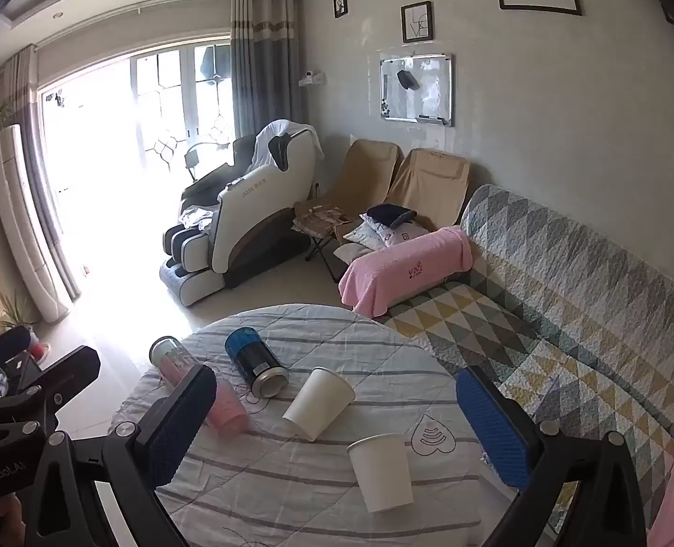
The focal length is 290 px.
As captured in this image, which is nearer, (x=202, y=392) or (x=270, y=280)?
(x=202, y=392)

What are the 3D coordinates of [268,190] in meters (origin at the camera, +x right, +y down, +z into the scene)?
(-0.451, -0.557, 1.827)

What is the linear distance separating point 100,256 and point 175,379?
293.5 centimetres

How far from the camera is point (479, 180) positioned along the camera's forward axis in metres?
1.332

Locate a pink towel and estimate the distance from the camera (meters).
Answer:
(400, 270), 1.059 meters

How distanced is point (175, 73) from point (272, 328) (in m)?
2.750

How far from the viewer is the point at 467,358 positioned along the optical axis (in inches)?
34.92

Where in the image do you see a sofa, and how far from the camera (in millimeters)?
(550,331), 927 millimeters

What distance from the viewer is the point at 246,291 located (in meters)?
1.905

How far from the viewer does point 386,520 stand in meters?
0.242

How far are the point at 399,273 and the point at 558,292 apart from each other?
26.39 inches

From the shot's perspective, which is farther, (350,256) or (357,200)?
(357,200)

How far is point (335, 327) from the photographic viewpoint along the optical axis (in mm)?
543

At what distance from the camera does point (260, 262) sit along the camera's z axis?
2.039 metres

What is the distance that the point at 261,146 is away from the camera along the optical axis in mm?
2077

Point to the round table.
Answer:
[293, 518]

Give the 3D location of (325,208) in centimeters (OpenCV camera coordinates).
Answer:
(-8.6, -48.3, 210.4)

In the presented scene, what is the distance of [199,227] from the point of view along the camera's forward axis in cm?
173.5

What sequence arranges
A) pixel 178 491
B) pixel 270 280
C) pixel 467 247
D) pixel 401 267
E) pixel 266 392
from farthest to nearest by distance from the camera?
pixel 270 280 > pixel 467 247 > pixel 401 267 > pixel 266 392 > pixel 178 491

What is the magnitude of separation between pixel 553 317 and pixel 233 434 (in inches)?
46.24
